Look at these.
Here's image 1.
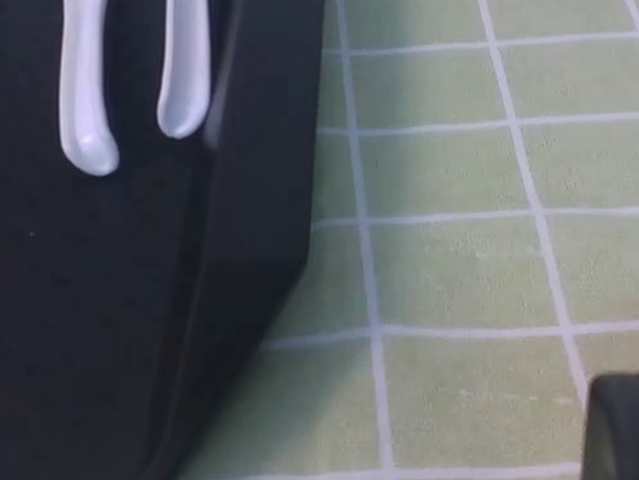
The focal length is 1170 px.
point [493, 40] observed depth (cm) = 40.8
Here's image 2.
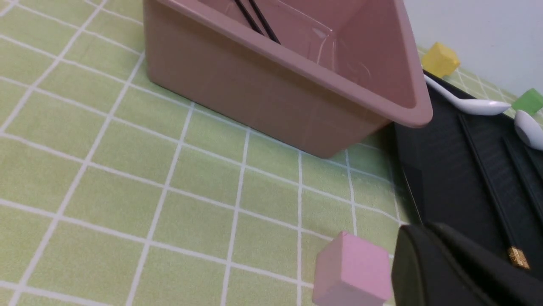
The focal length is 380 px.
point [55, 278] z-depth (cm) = 18.0
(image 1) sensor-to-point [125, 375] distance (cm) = 30.8
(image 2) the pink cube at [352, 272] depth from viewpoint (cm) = 21.8
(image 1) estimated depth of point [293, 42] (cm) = 36.1
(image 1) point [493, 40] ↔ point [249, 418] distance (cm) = 17.4
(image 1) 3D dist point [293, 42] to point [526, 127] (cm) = 8.0
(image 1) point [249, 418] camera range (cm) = 30.4
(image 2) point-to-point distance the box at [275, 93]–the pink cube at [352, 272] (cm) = 12.6
